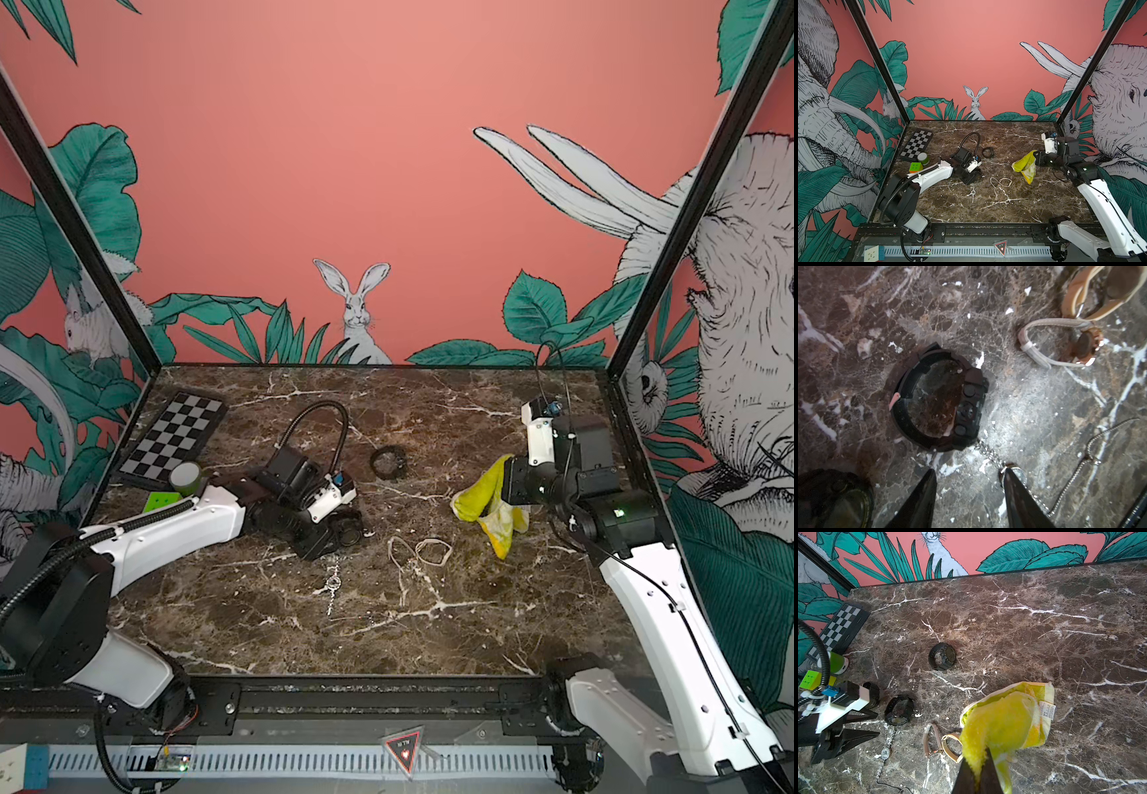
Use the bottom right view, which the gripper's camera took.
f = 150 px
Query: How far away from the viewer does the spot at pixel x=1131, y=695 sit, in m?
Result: About 0.282 m.
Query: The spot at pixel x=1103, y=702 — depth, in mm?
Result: About 290 mm.
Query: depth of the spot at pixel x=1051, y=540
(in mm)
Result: About 415 mm.
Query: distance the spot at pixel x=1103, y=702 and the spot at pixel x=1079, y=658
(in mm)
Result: About 96 mm.
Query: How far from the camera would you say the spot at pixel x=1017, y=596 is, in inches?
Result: About 17.4 in.
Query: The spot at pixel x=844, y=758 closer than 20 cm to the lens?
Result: No.
